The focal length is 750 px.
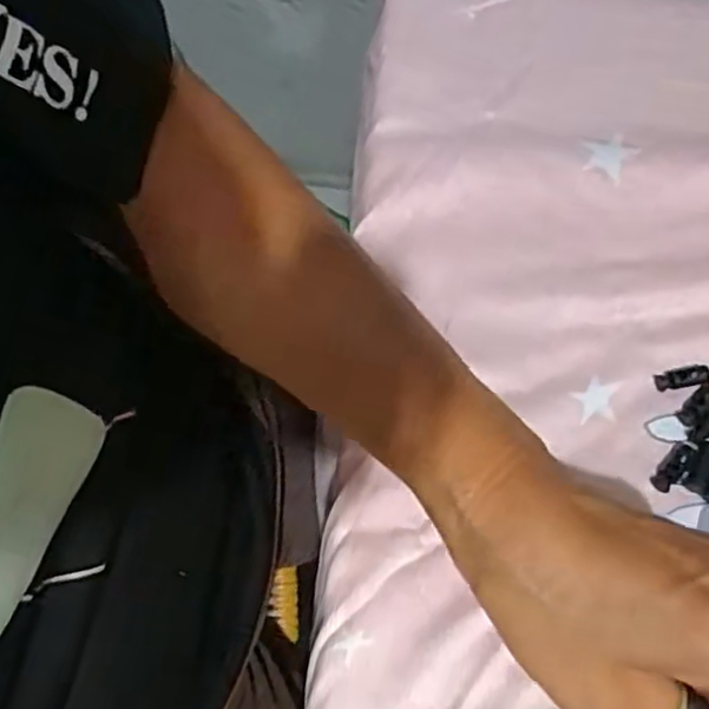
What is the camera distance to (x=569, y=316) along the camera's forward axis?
0.36 metres

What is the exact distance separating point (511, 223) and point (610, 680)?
0.788 ft

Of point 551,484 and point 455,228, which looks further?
point 455,228

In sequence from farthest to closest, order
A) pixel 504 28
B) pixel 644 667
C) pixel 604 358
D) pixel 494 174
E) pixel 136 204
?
1. pixel 504 28
2. pixel 494 174
3. pixel 604 358
4. pixel 136 204
5. pixel 644 667

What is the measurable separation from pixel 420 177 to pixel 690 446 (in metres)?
0.19

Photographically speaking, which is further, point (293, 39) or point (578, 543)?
point (293, 39)

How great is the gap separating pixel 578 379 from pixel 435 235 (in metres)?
0.10

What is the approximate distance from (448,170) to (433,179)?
0.45 inches

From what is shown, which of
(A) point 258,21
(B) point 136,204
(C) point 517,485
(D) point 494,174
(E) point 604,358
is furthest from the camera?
(A) point 258,21

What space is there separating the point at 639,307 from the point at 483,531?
184 mm

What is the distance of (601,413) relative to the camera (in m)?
0.34

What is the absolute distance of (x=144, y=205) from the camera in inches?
11.97

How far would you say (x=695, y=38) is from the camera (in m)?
0.44

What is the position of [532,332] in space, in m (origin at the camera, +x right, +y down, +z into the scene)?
(0.088, -0.011, 0.363)

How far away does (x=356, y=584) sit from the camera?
31.4cm

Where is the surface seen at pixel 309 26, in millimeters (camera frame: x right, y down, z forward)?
(-44, -343, 830)

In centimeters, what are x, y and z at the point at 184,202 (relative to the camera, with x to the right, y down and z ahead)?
(-6.4, -5.7, 29.8)

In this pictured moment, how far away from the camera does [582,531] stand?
0.738 feet

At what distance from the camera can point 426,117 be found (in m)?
0.43

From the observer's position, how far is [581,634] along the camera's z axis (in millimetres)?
213

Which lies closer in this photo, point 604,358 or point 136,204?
point 136,204

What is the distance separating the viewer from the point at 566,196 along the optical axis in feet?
1.29

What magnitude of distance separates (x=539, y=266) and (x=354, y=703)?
226 millimetres
